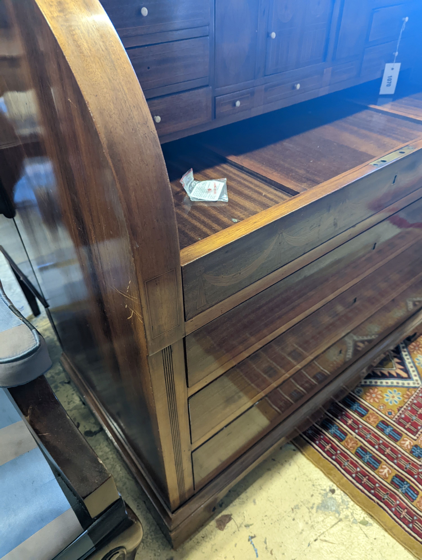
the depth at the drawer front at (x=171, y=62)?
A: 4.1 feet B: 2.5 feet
A

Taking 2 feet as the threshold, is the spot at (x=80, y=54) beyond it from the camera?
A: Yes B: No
A

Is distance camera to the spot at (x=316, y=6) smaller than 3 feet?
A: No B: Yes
A

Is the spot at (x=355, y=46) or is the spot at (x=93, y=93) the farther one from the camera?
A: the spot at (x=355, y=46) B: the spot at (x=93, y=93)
A

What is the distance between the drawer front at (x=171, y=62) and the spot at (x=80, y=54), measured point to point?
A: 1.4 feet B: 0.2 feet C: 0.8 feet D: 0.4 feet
A

